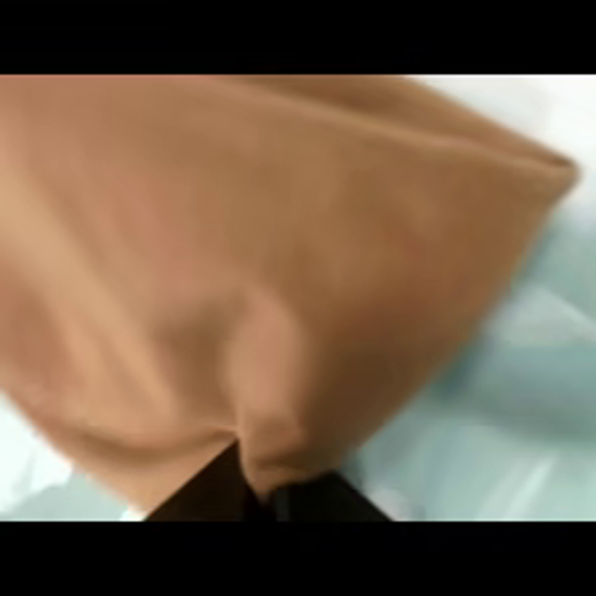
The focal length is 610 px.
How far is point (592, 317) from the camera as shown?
10.2 centimetres

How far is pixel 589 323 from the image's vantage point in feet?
0.336

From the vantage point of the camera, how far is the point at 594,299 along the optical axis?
10.1 centimetres
